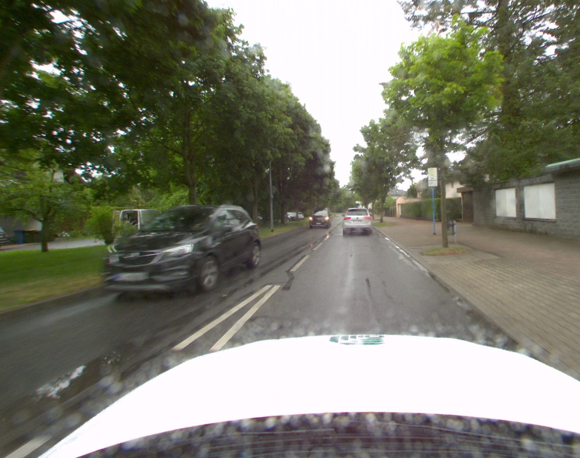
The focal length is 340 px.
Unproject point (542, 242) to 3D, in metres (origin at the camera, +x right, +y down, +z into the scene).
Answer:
(8.18, 0.47, 9.66)

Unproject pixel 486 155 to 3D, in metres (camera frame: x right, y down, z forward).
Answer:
(9.53, -3.49, 14.71)

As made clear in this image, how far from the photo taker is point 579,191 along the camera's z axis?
9.36m

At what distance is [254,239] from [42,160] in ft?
40.7

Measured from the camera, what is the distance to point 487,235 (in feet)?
42.1

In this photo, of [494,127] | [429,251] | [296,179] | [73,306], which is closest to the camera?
[73,306]

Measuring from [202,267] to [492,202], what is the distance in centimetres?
1564

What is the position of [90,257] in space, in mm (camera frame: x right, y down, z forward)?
(-7267, 1005, 14432)

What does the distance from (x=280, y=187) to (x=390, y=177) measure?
12.5 metres

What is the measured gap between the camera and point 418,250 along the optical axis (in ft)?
37.3

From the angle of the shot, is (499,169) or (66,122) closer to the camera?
(66,122)

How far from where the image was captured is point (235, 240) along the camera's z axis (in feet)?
26.2

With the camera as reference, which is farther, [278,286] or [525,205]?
[525,205]

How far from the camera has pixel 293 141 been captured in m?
26.8

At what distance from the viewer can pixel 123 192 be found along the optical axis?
15766 millimetres

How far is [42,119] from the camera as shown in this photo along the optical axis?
39.7 ft

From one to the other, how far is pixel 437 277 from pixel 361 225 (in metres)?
12.4

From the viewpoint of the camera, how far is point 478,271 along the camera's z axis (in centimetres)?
686

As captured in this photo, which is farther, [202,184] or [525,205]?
[202,184]

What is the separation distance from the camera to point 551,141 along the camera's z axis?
1401 centimetres

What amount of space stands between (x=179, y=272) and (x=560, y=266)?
304 inches

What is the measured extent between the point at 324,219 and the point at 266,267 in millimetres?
20808

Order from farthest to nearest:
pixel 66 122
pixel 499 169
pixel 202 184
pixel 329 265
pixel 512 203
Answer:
pixel 202 184, pixel 499 169, pixel 512 203, pixel 66 122, pixel 329 265
